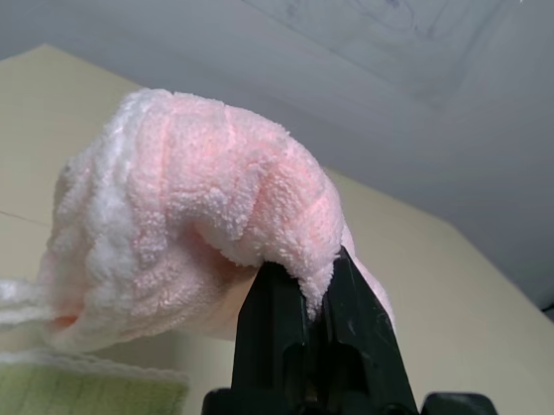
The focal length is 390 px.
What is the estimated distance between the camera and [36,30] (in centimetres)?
109.7

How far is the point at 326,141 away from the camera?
56.25 inches

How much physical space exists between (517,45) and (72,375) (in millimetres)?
1658

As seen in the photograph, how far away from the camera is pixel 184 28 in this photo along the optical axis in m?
1.163

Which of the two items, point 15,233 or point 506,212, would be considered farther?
point 506,212

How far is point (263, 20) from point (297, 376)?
1272 mm

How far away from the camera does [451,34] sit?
1324 mm

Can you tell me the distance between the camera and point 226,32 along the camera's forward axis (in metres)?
1.188

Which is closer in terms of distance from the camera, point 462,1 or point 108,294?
point 108,294

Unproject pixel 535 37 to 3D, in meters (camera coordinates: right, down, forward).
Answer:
(0.905, -0.598, 1.387)

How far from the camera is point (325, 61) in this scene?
128.8 centimetres

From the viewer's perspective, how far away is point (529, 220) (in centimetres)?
183.5

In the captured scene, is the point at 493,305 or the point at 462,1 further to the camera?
the point at 462,1

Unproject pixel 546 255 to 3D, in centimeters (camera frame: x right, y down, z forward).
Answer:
(134.5, 23.8, 197.9)

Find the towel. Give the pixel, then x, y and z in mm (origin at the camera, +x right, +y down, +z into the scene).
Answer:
[196,233], at (-20, 7, 97)

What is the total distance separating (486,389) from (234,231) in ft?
1.770

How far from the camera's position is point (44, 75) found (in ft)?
2.190

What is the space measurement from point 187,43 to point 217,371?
1.101 meters
